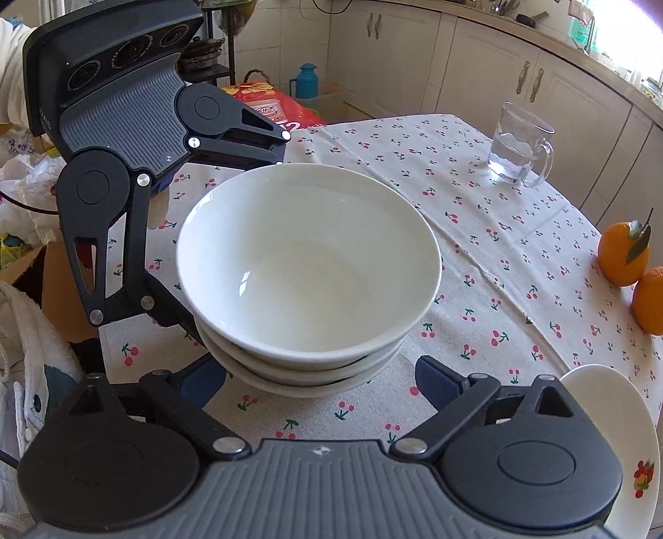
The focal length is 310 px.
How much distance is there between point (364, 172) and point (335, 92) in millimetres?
1542

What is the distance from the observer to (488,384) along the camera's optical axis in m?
0.085

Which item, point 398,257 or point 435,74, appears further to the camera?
point 435,74

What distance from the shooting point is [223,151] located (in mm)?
166

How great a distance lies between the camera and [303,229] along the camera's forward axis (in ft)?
0.506

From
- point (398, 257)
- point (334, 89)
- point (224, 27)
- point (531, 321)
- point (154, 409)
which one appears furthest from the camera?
point (334, 89)

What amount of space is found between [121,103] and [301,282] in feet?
0.465

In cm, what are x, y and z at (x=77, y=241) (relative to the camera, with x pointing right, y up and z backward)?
(-11.5, 2.0, -11.2)

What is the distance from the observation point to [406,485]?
4.4 centimetres

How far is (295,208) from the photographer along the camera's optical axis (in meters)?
0.150

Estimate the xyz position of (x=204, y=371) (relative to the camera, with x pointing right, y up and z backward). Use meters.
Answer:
(-0.043, -0.032, -0.107)

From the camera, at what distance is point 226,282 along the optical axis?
0.128 metres

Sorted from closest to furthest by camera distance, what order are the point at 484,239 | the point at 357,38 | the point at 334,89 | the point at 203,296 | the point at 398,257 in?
the point at 203,296 → the point at 398,257 → the point at 484,239 → the point at 357,38 → the point at 334,89

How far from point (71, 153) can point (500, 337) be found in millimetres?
301

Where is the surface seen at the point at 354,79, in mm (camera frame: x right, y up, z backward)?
(188, 1161, -1466)

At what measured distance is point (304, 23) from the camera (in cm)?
127.2

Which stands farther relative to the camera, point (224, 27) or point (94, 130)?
point (224, 27)

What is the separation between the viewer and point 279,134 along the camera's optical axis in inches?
7.63

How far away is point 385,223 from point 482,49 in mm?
1226

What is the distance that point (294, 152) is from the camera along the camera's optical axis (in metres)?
0.335

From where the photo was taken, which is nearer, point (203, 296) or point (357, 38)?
point (203, 296)

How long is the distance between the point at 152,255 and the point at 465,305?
25.7 cm

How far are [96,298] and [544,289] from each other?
1.124 ft
